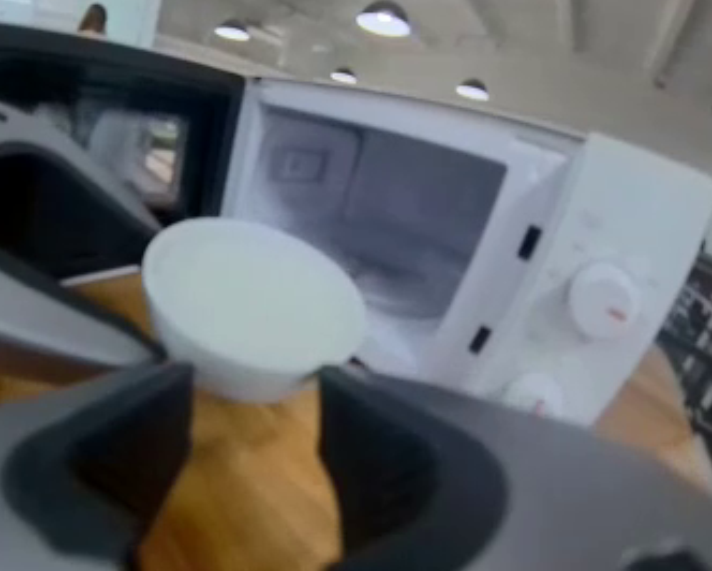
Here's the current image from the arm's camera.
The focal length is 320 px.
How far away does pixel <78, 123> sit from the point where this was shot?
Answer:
About 0.180 m from the camera.
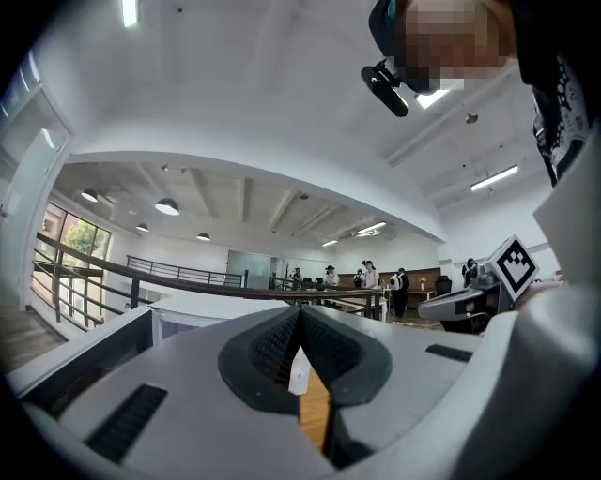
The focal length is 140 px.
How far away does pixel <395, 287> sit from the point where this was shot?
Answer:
About 3.724 m from the camera.
